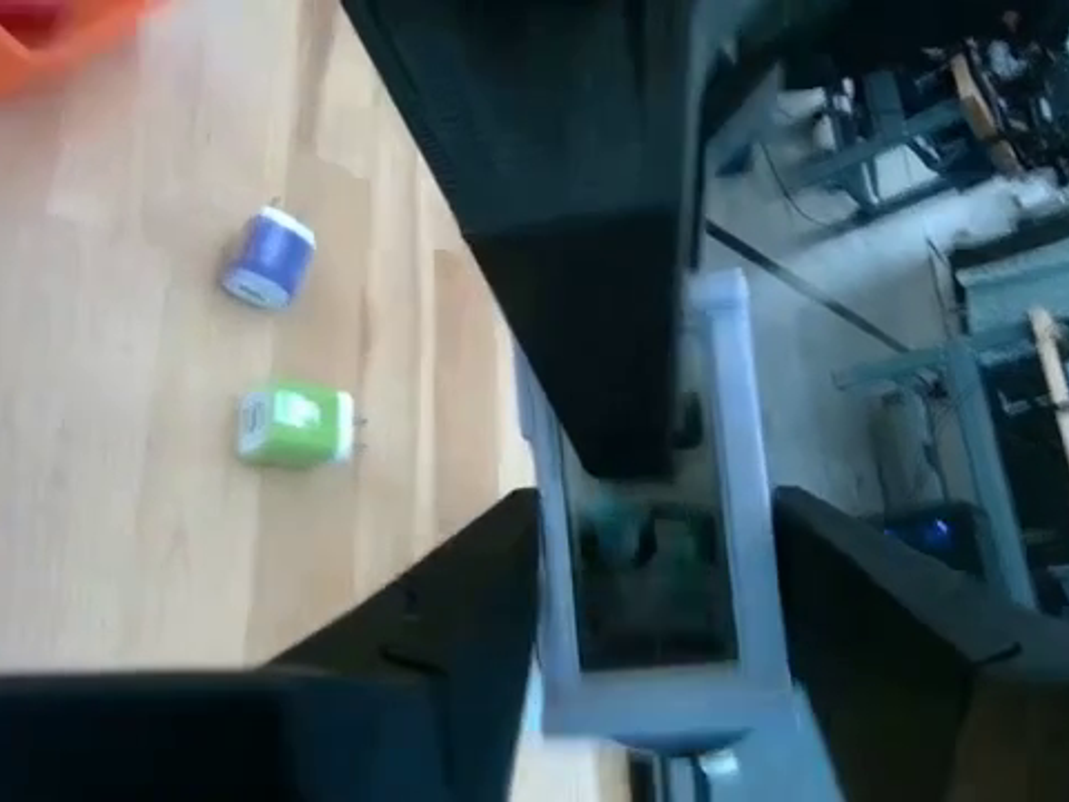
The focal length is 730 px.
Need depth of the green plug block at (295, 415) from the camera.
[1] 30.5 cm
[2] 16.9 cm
[1]
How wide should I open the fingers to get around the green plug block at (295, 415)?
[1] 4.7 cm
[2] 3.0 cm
[1]
